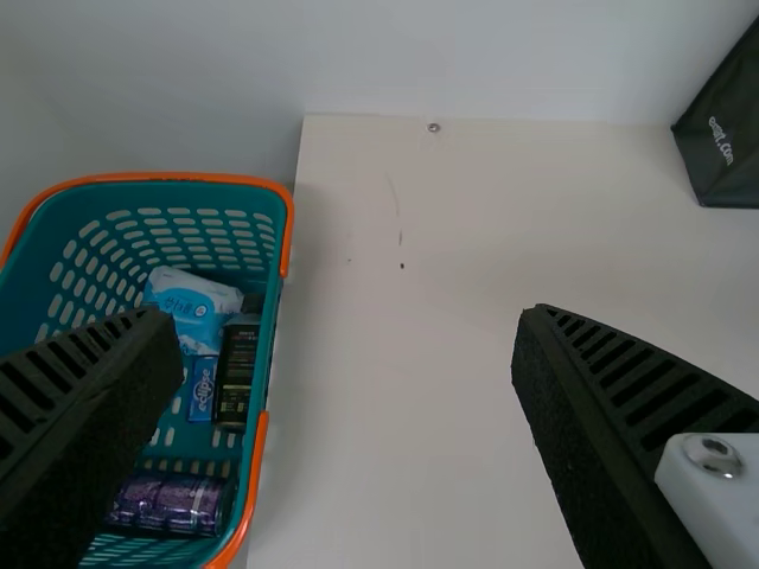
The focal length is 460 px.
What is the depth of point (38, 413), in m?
0.077
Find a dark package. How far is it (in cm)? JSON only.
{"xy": [718, 129], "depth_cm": 52.6}
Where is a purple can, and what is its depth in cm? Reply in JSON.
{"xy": [154, 500], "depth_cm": 46.5}
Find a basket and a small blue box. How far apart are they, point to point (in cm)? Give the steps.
Basket: pixel (88, 240), depth ~ 52.5 cm
Small blue box: pixel (204, 372), depth ~ 56.0 cm
Gap across the image ~ 20.0 cm
Depth gap = 56.0 - 52.5 = 3.5 cm
Straight-line distance = sqrt(gap across the image**2 + depth gap**2) = sqrt(20.0**2 + 3.5**2) = 20.3 cm
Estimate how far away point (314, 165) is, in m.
0.560
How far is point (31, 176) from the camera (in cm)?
59.5
